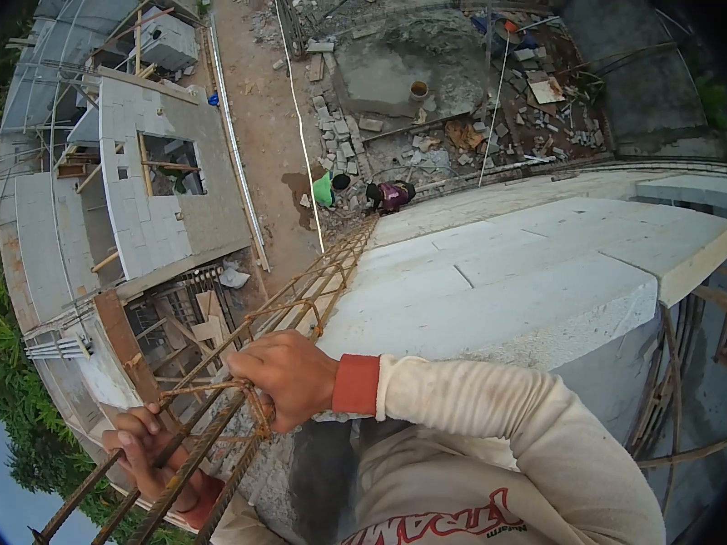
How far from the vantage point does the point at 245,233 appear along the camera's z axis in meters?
5.181

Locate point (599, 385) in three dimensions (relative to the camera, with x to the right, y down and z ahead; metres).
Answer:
(1.893, 0.864, 1.479)

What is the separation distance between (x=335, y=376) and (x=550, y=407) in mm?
232

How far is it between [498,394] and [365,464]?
39.8cm

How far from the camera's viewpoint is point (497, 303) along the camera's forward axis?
1.328 feet

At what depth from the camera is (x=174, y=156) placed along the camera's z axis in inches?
194.40

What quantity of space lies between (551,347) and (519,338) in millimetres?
60

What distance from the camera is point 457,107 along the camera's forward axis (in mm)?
4394

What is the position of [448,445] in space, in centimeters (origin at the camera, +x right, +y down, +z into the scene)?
(15.9, 31.1, 42.1)

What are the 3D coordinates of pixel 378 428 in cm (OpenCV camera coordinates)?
(3.7, 34.2, 54.5)

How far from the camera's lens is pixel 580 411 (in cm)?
18.0

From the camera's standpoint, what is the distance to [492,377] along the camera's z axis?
262mm

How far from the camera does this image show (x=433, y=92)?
456.6 centimetres

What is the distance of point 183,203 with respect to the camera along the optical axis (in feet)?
11.995

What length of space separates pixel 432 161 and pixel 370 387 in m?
5.328

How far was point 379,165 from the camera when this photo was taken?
199.02 inches

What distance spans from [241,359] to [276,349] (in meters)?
0.036
